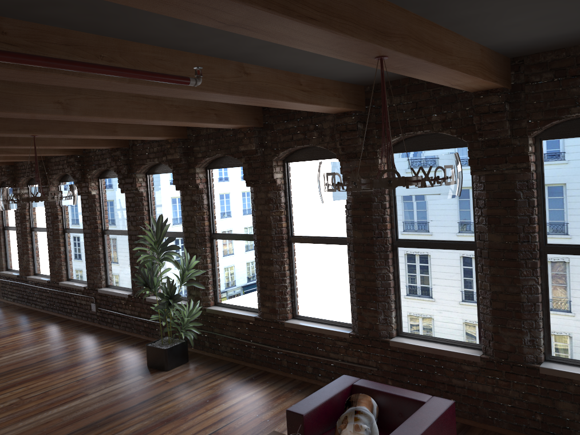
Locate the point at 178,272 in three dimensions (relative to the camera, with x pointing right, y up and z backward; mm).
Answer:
(-1739, -849, -7948)

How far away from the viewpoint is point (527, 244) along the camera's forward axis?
177 inches

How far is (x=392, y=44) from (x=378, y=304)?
11.1 ft

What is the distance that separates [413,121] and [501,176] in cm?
100

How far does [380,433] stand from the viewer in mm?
4253

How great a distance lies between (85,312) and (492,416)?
745 cm

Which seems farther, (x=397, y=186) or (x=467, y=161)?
(x=467, y=161)

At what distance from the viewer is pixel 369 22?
2.53 meters

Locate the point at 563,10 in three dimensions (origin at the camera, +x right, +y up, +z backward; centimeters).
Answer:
(167, 127, -305)

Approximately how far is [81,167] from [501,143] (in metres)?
7.25

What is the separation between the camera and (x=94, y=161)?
8828 mm

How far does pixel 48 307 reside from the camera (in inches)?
415

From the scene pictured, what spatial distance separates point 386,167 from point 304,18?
2.73ft

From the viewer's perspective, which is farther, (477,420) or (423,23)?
(477,420)

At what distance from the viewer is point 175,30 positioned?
2.98 meters

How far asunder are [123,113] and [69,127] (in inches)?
58.3

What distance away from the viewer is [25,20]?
104 inches

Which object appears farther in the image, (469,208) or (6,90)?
(469,208)

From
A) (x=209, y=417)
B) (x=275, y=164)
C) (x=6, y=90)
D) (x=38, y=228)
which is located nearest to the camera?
(x=6, y=90)

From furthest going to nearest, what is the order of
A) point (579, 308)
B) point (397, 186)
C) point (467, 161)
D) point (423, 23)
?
point (467, 161)
point (579, 308)
point (423, 23)
point (397, 186)

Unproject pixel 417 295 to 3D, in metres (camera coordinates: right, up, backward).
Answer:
(1.34, -0.81, -5.38)

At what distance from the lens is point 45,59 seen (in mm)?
2137

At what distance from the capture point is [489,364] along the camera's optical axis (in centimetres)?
479
